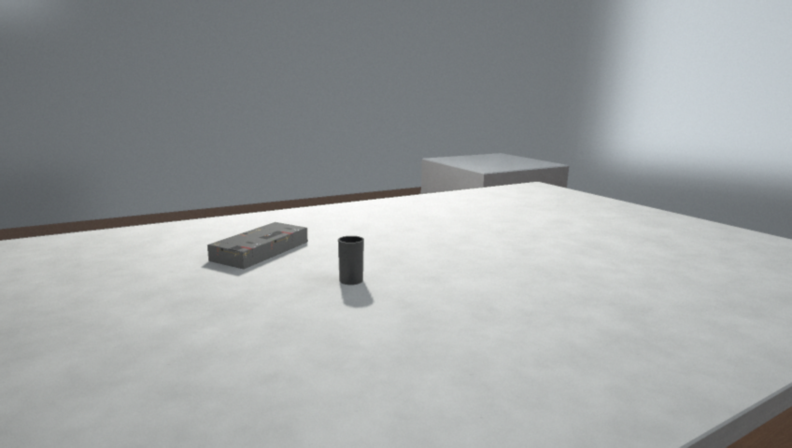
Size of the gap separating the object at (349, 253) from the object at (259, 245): 0.142 m
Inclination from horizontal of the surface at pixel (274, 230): 0°
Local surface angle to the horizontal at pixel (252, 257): 90°
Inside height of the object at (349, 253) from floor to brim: 0.057 m
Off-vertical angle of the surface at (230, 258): 0°
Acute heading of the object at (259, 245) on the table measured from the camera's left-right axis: 63°
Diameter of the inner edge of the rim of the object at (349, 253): 0.032 m
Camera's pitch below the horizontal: 15°
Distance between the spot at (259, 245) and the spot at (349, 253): 0.172 m
